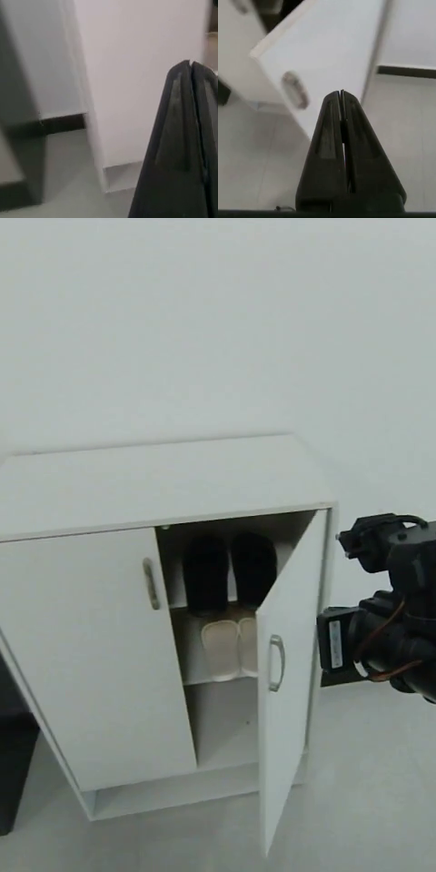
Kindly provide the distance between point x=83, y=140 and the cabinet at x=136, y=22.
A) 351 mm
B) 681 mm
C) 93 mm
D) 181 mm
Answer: B)
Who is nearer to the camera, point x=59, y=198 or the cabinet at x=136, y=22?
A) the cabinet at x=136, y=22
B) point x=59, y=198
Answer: A)
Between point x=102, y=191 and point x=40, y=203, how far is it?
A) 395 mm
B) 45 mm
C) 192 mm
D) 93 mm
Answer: C)
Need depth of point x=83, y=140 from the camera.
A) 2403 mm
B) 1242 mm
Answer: B)
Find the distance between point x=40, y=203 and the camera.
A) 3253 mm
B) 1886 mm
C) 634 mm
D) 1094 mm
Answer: D)
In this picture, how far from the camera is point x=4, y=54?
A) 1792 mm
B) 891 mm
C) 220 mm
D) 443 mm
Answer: B)
